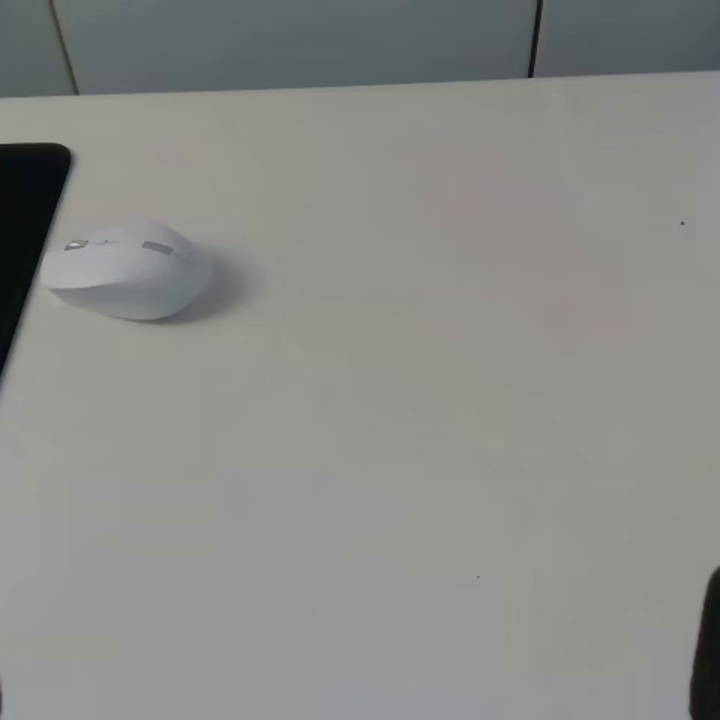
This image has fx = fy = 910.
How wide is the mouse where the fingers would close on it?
51 millimetres.
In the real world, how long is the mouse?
93 millimetres.
